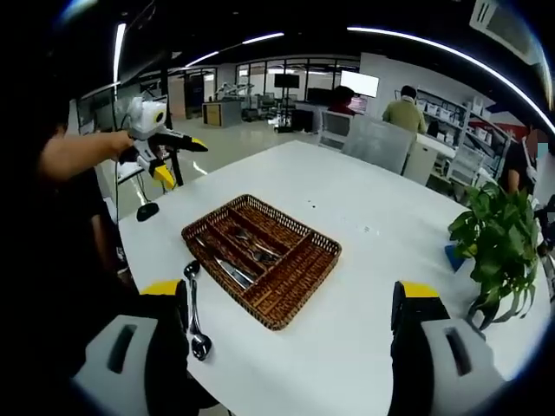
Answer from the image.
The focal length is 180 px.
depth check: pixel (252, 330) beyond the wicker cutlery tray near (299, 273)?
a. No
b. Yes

a

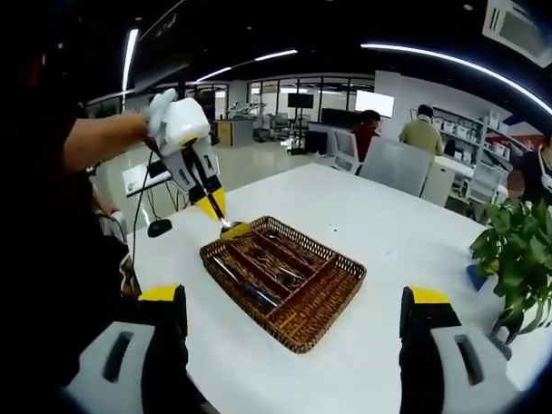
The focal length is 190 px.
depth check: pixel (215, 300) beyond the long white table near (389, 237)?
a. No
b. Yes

a

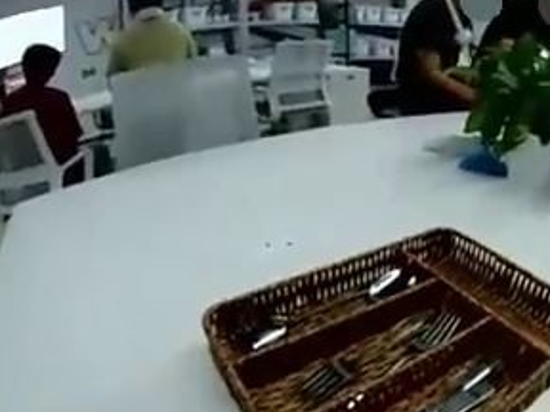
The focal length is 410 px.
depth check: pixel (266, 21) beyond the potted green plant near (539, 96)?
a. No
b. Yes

b

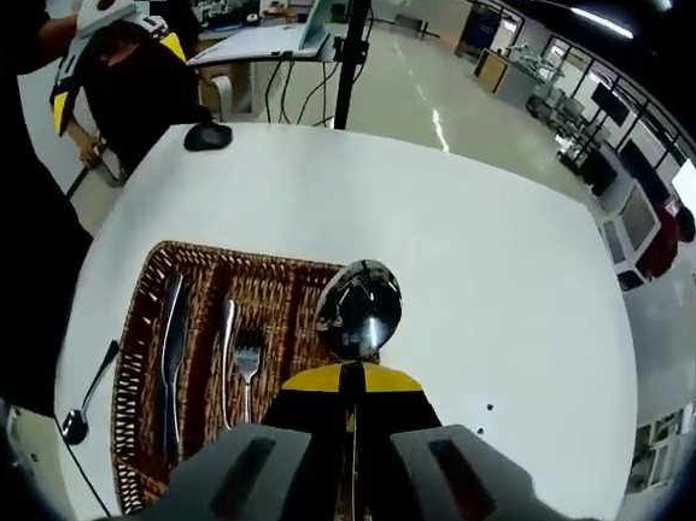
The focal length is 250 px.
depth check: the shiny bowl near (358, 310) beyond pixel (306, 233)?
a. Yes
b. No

b

